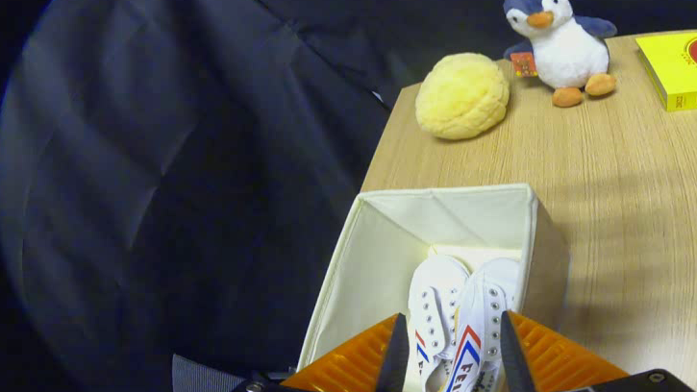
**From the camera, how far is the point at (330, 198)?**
about 107.7 centimetres

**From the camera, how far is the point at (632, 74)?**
about 31.1 centimetres

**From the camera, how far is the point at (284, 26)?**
about 83.4 centimetres

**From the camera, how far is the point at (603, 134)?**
about 31.8 centimetres

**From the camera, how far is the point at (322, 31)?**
about 84.1 centimetres

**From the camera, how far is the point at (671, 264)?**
about 18.5 centimetres

